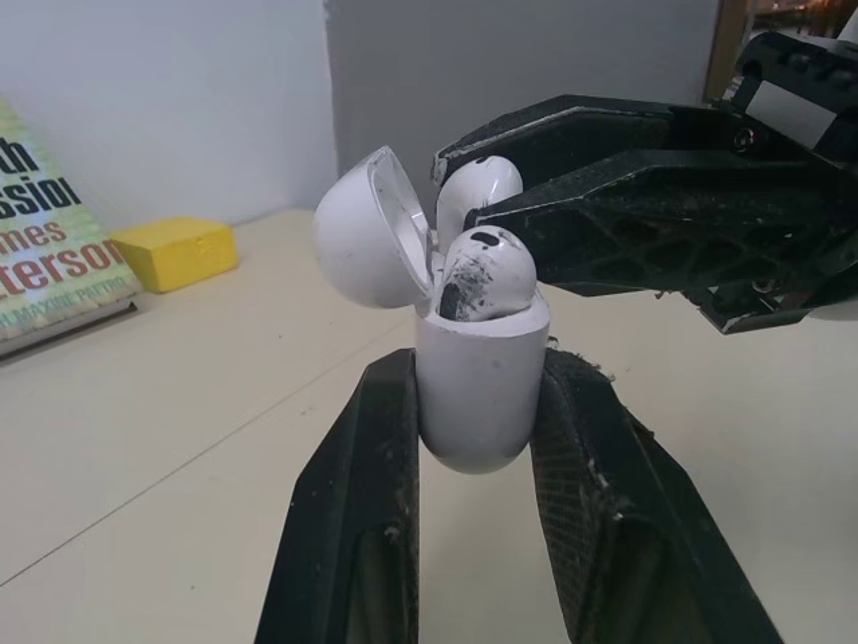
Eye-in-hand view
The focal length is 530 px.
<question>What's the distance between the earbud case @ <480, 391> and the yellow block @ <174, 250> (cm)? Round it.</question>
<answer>Approx. 53 cm.</answer>
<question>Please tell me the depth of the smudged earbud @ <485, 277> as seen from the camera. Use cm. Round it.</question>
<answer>Approx. 7 cm.</answer>
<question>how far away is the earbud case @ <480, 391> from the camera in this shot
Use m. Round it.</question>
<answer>Approx. 0.07 m.</answer>
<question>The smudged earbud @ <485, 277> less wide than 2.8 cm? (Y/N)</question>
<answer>Y.</answer>
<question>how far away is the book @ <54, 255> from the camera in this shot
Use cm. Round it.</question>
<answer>Approx. 45 cm.</answer>
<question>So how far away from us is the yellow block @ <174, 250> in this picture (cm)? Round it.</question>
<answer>Approx. 53 cm.</answer>
